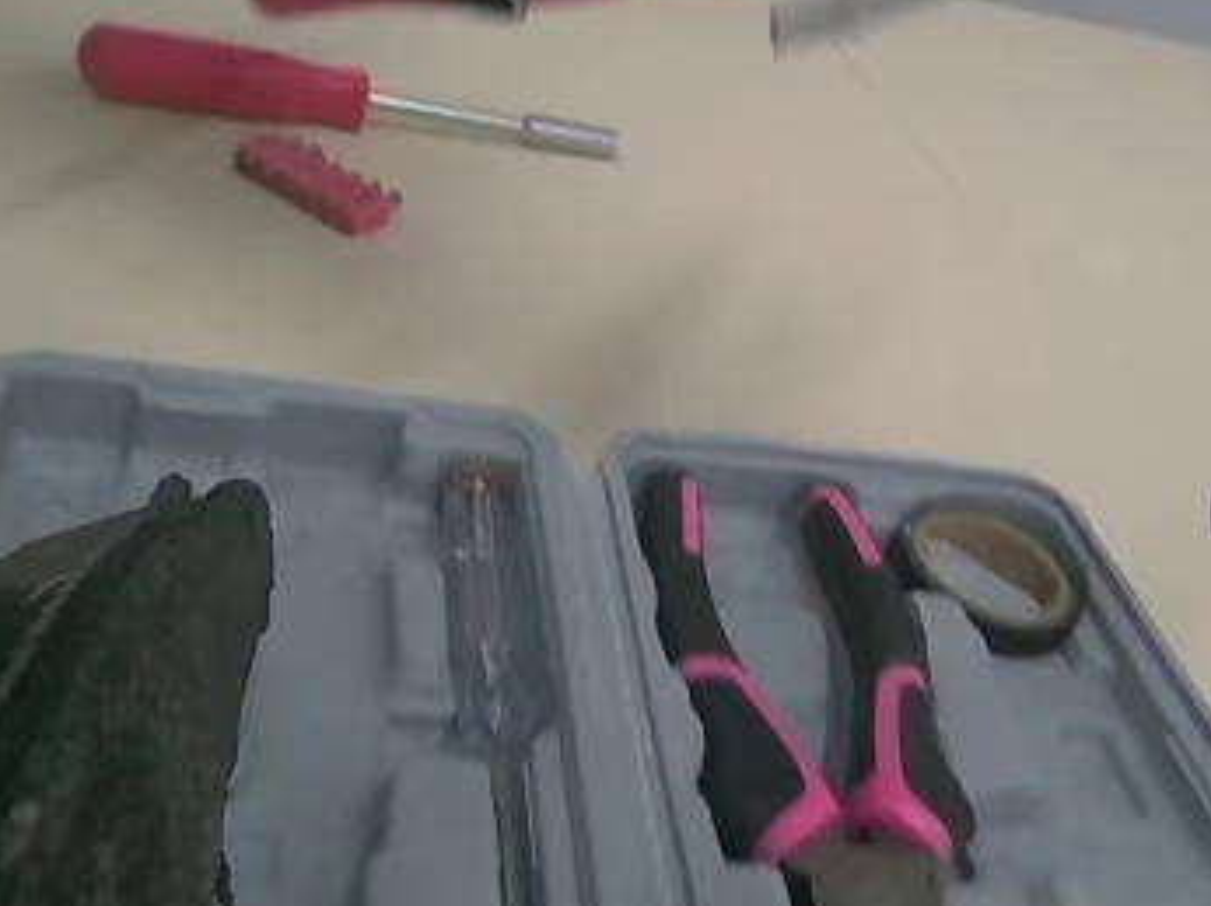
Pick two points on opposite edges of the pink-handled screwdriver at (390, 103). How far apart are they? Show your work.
Physical span: about 16.9 cm
Edge pixels: (77, 57), (617, 138)
Span in pixels = sqrt((617 - 77)^2 + (138 - 57)^2) = 546 px
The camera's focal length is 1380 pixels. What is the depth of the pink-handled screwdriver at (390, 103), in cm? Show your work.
Distance from the camera = focal length * physical span / span in pixels = 1380 * 16.9 / 546 = 42.7 cm
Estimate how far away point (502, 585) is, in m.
0.259
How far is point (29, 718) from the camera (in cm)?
6.3
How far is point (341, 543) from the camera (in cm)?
25.8
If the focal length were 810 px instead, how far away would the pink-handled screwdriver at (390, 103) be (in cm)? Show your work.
Distance from the camera = focal length * physical span / span in pixels = 810 * 16.9 / 546 = 25.1 cm
